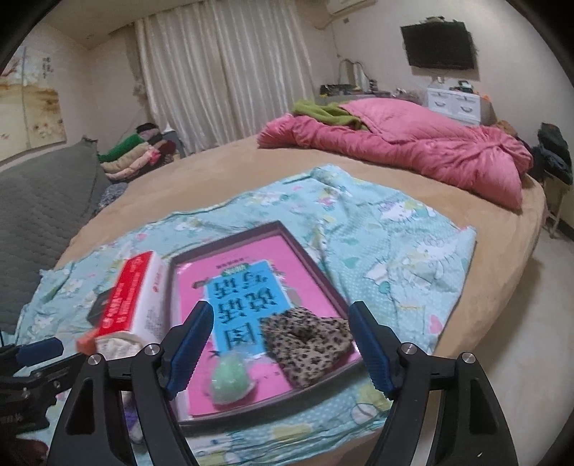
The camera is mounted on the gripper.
Locate a printed sheet and estimate the distance from the camera (inches).

394,244, 13.2 inches

please estimate depth for the quilt at 405,143

22.5 inches

How far does the camera sit from the surface at 173,352?

2.8 inches

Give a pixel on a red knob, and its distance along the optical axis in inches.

The camera can't see the red knob from here.

The spotted scrunchie at 308,344 is how far from the camera?

8.6 inches

